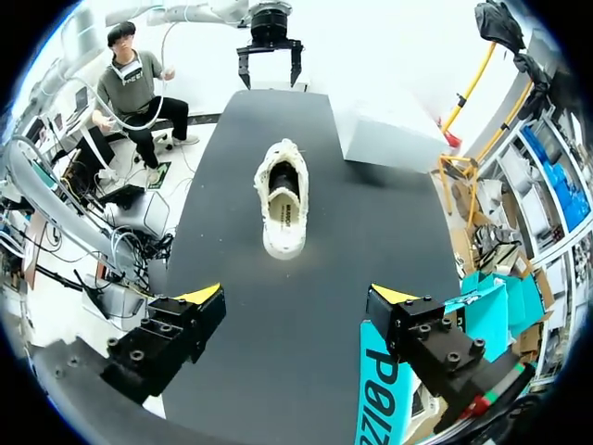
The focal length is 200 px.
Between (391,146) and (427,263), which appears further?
(391,146)

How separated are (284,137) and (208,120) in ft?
5.259

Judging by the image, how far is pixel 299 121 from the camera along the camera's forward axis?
55.2 centimetres

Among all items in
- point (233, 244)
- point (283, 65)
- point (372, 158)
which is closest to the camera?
point (233, 244)

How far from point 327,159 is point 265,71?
1.055m

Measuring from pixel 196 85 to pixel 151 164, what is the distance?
82.8 cm

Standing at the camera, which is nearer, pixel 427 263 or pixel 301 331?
pixel 301 331

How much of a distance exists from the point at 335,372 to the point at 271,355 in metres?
0.119

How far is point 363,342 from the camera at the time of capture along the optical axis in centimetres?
28.5

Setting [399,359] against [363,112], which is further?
[363,112]

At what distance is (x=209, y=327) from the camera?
0.260 feet

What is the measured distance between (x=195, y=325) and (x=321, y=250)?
1.041 feet

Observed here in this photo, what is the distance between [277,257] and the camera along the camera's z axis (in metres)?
0.349

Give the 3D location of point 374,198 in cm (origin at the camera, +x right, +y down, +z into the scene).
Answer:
(18.5, -5.2, 44.3)

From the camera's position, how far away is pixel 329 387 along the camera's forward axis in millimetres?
249

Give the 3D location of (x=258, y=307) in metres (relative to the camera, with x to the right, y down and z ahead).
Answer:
(-0.069, 0.150, 0.311)

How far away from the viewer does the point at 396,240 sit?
0.397 metres

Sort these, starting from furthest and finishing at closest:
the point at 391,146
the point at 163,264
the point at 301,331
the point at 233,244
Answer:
the point at 163,264 > the point at 391,146 > the point at 233,244 > the point at 301,331

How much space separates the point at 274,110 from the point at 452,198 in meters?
1.957

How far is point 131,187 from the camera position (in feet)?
2.350

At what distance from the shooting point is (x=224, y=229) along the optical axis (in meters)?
0.370

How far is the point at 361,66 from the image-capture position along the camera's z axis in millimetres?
1129

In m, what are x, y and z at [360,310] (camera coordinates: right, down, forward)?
(0.117, 0.166, 0.323)
